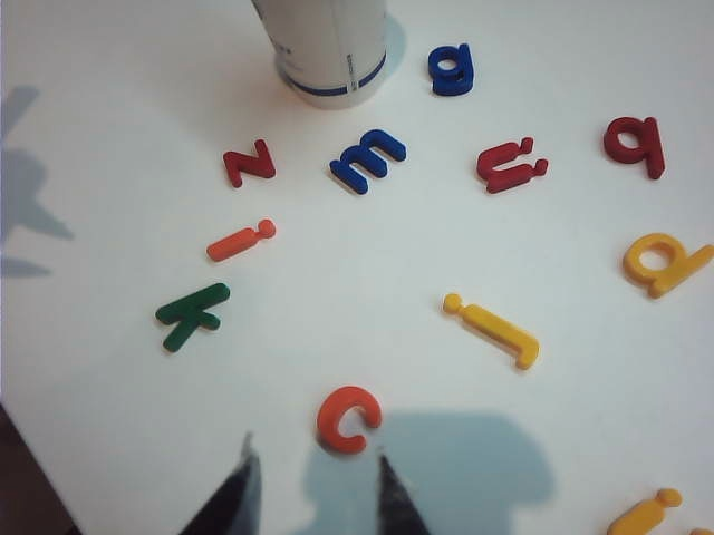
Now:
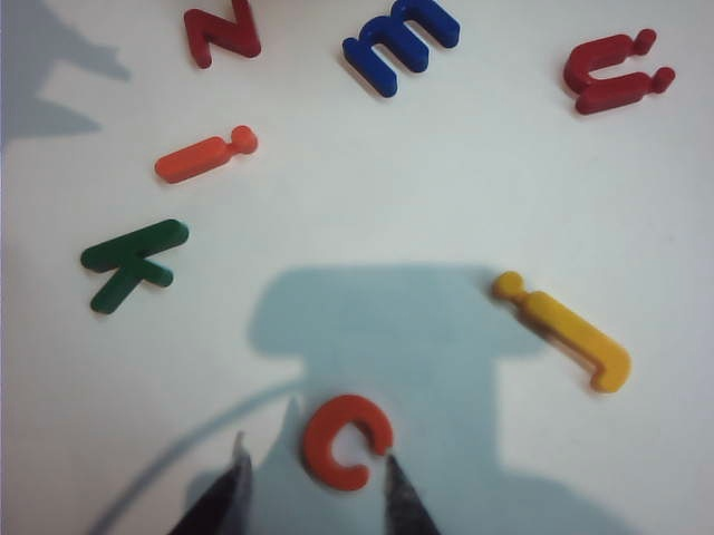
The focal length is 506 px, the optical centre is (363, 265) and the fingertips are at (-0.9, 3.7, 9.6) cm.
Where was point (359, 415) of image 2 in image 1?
[356, 400]
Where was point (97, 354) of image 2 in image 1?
[168, 380]
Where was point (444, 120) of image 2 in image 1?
[401, 205]
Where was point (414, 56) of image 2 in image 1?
[378, 168]
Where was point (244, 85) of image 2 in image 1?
[265, 195]
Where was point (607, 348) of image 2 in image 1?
[522, 338]
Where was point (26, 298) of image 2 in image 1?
[115, 346]
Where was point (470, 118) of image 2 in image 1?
[418, 202]
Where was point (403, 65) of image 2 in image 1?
[370, 174]
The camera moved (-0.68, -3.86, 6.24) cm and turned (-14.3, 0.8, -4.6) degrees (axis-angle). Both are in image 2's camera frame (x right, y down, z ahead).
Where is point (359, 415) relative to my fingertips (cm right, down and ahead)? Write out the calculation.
Same point in image 1: (356, 400)
Lens distortion: small
Without the rotation = (356, 400) rotated by (14.3, -0.8, 4.6) degrees = (344, 270)
Disparity in y = 270 − 415 = -145 px
Pixels from centre = 270 − 265 = 5 px
Depth = (focal length × move down − pixels from centre × move ahead) ÷ disparity = (506 × (-3.86) − 5 × 6.24) ÷ (-145) = (-1953.16 − 31.2) ÷ (-145) = -1984.36 ÷ (-145) = 13.7 cm
Right of the camera = (x − centre x) × depth ÷ focal length = (359 − 363) × 13.7 ÷ 506 = -0.1 cm
Down from the camera = (y − centre y) × depth ÷ focal length = (415 − 265) × 13.7 ÷ 506 = 4.1 cm
From the fingertips = (right, down, depth) − fingertips = (-0.1, 4.1, 13.7) − (-0.9, 3.7, 9.6) = (0.8, 0.4, 4.1) cm
Is that point where the fingertips would close? no
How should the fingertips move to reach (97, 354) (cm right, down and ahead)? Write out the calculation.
Same point in image 1: (168, 380)
Lens distortion: small
Without the rotation = (168, 380) rotated by (14.3, -0.8, 4.6) degrees = (161, 236)
Disparity in y = 236 − 354 = -118 px
Pixels from centre = 236 − 265 = -29 px
Depth = (focal length × move down − pixels from centre × move ahead) ÷ disparity = (506 × (-3.86) − (-29) × 6.24) ÷ (-118) = (-1953.16 − (-180.96)) ÷ (-118) = -1772.2 ÷ (-118) = 15.0 cm
Right of the camera = (x − centre x) × depth ÷ focal length = (97 − 363) × 15.0 ÷ 506 = -7.9 cm
Down from the camera = (y − centre y) × depth ÷ focal length = (354 − 265) × 15.0 ÷ 506 = 2.6 cm
From the fingertips = (right, down, depth) − fingertips = (-7.9, 2.6, 15.0) − (-0.9, 3.7, 9.6) = (-7.0, -1.1, 5.4) cm
Is that point where the fingertips would close? no
